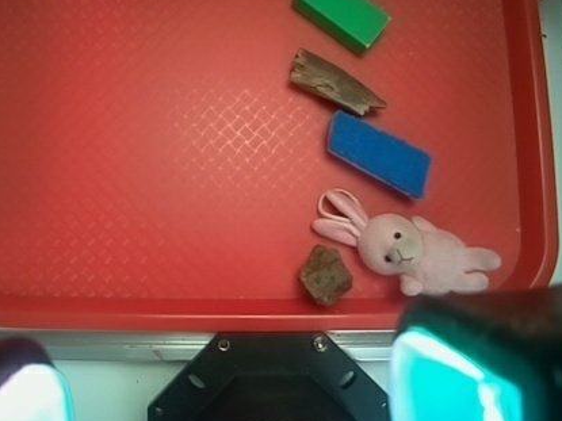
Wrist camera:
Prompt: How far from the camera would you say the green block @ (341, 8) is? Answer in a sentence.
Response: The green block @ (341, 8) sits about 29.6 cm away.

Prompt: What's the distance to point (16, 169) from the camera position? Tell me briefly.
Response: Depth: 27.5 cm.

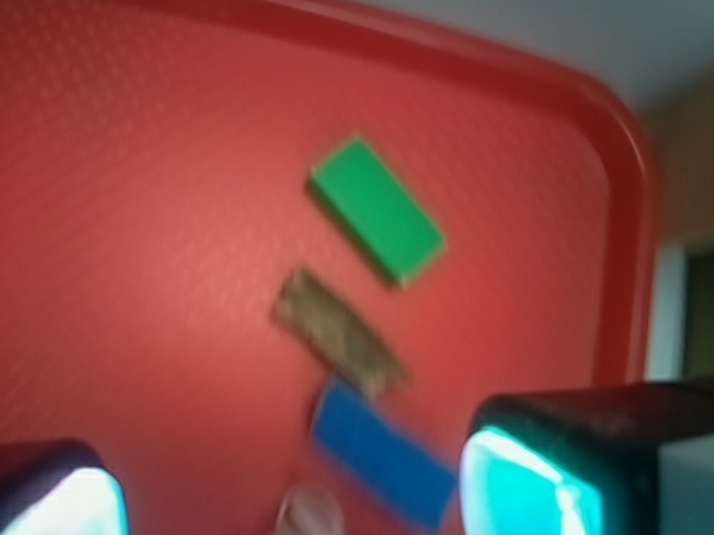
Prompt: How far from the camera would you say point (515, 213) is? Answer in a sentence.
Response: Point (515, 213) sits about 22.4 cm away.

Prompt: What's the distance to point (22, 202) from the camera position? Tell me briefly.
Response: Depth: 17.1 cm.

